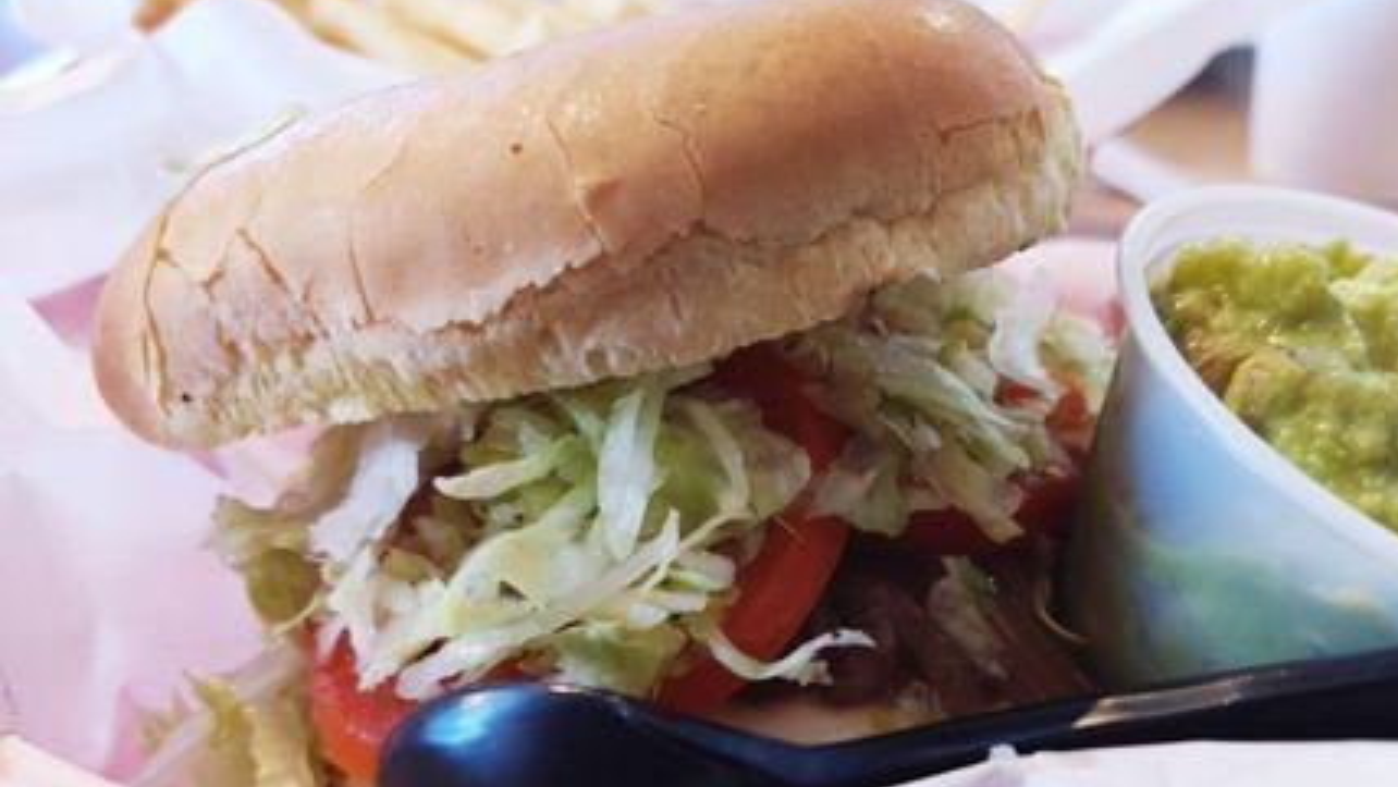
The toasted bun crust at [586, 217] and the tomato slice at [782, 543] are five centimetres apart.
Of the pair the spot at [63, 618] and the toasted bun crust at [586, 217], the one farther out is the spot at [63, 618].
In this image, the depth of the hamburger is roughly twenty-seven centimetres.
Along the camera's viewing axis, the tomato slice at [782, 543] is thirty centimetres out.
